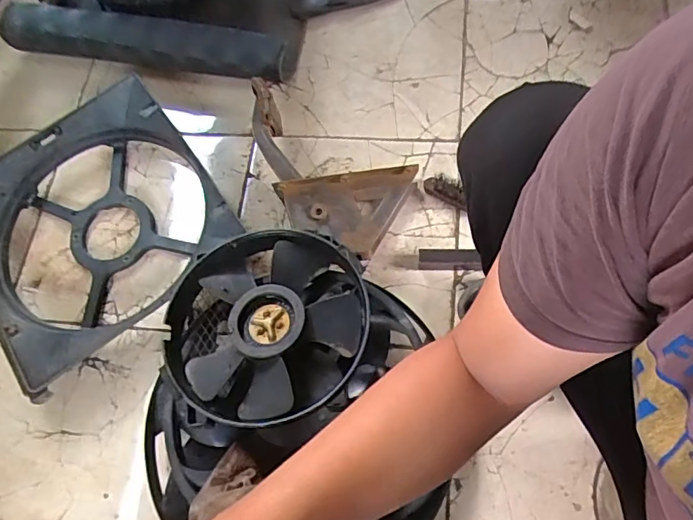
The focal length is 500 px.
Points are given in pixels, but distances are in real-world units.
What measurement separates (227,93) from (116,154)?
0.799 ft

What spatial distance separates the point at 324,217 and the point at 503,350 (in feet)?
1.647

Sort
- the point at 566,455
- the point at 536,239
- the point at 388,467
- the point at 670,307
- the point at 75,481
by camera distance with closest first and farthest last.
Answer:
the point at 670,307, the point at 536,239, the point at 388,467, the point at 566,455, the point at 75,481

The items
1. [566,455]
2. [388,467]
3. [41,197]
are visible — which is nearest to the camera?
[388,467]

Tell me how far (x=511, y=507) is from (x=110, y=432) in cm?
63.1

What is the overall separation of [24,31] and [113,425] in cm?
79.2

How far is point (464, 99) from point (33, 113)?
924 millimetres

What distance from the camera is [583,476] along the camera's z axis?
70.3 cm

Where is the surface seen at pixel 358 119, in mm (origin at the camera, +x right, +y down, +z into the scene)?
(25, -267, 964)

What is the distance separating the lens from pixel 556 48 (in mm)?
877

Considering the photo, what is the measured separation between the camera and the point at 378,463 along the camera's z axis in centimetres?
37.1

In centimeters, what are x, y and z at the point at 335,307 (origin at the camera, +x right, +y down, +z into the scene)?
(-1.5, 7.0, 75.0)

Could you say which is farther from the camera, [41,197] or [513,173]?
[41,197]

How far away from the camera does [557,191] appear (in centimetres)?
29.5

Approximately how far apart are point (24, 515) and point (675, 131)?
96.2 centimetres

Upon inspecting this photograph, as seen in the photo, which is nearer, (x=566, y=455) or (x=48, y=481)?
(x=566, y=455)

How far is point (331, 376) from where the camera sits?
2.444ft

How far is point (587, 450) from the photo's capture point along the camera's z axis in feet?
2.335

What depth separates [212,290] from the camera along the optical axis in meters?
0.786

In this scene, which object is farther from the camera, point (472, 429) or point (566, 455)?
point (566, 455)

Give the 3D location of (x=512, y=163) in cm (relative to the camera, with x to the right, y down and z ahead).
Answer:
(13.8, -7.9, 41.3)

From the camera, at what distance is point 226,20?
1.130 metres

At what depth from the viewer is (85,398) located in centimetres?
84.3
